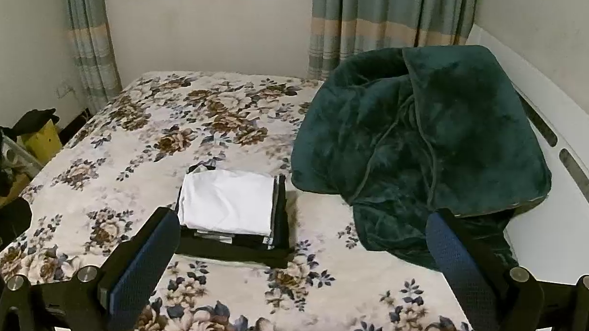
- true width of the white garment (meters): 0.239
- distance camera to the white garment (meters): 0.730
